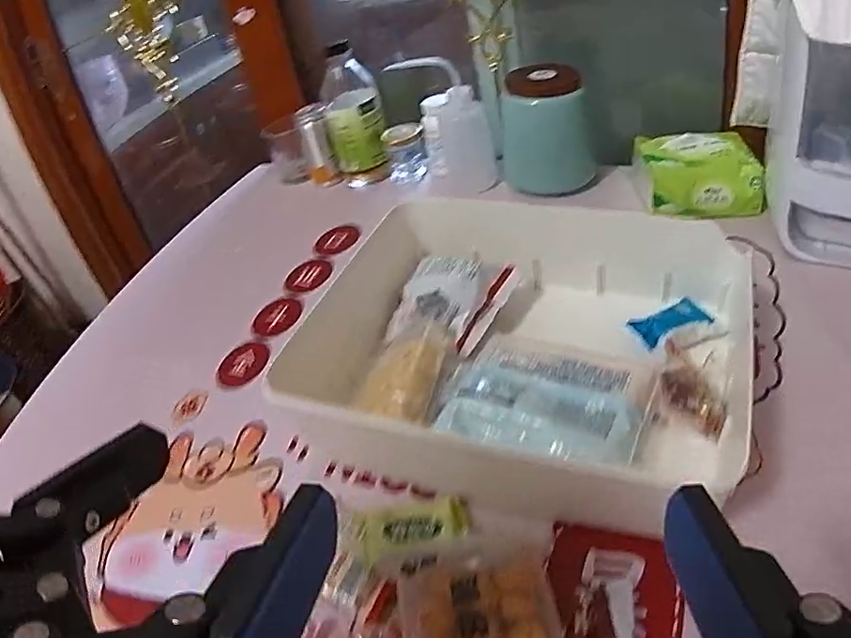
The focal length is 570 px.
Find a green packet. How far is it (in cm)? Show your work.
Pixel: (406, 531)
Opposite edges: (356, 548), (470, 525)
Span in pixels = sqrt((470 - 356)^2 + (548 - 525)^2) = 116 px
Physical span ≈ 7.7 cm
Depth = focal length * physical span / span in pixels = 570 * 7.7 / 116 = 37.8 cm
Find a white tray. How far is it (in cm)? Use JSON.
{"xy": [600, 268], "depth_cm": 50.2}
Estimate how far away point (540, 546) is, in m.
0.355
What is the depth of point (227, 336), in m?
0.554
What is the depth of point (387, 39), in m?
0.693
